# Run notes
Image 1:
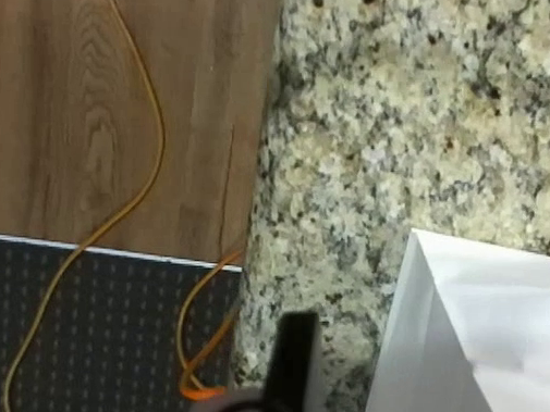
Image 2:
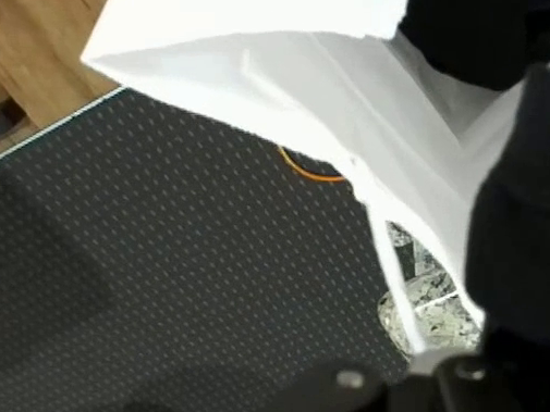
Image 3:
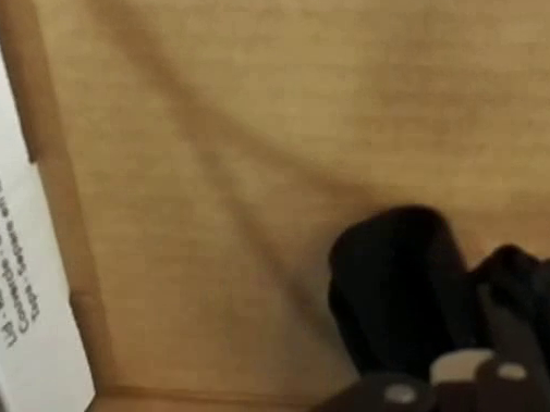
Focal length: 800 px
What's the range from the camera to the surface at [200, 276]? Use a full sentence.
The camera sees the surface at [200, 276] at a depth of 0.24 metres.

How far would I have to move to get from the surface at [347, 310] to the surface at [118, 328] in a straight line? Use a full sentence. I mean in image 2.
The distance of the surface at [347, 310] from the surface at [118, 328] is about 0.51 metres.

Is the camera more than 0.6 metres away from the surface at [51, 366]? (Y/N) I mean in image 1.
Y

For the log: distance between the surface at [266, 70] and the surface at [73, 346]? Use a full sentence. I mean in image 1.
The surface at [73, 346] lies at a distance from the surface at [266, 70] of about 0.53 metres.

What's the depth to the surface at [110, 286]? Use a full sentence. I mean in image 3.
The camera sees the surface at [110, 286] at a depth of 0.24 metres.

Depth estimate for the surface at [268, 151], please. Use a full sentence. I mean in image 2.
From the lens, the surface at [268, 151] is about 1.55 metres away.

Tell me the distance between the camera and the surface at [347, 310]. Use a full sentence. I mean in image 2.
The distance between the lens and the surface at [347, 310] is 1.71 metres.

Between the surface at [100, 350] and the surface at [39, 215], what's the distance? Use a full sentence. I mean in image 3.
Going straight from the surface at [100, 350] to the surface at [39, 215] covers 0.05 metres.

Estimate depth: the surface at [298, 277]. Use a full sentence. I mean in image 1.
The z-distance from the camera to the surface at [298, 277] is 0.39 metres.

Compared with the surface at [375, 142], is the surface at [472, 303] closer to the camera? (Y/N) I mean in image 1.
Y

